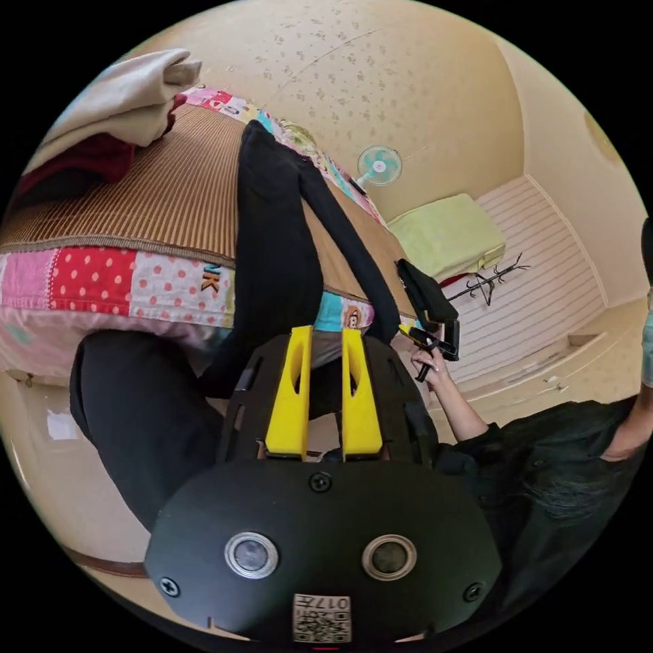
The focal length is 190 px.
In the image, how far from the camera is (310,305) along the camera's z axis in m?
0.308

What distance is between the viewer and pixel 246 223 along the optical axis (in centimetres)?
26.9

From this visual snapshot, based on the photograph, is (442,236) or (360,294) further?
(442,236)

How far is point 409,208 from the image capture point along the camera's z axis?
6.472 feet

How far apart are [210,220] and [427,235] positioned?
240.1 cm

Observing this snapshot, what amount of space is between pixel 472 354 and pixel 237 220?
2782mm

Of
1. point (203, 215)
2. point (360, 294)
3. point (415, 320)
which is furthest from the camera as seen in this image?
point (415, 320)

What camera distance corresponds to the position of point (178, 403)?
0.596 ft

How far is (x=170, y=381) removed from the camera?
7.53 inches

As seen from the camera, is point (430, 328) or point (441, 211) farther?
point (441, 211)

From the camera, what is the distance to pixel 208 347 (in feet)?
0.900

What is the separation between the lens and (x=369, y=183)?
1390mm

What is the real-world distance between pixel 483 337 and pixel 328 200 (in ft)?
8.143

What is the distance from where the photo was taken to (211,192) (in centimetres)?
24.9

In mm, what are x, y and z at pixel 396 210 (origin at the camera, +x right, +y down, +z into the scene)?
(819, -1521, 1997)

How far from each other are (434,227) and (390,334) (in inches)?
86.11

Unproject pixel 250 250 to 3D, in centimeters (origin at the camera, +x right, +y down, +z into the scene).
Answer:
(-11.9, -12.3, 25.4)

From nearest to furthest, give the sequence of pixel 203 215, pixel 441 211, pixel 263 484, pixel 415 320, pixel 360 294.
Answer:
pixel 263 484, pixel 203 215, pixel 360 294, pixel 415 320, pixel 441 211

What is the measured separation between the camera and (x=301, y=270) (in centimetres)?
30.2

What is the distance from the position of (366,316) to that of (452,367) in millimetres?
2490

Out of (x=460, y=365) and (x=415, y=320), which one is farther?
(x=460, y=365)

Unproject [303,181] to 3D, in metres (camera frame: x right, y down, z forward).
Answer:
(-0.093, -0.521, 0.532)

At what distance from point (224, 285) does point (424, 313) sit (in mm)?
884
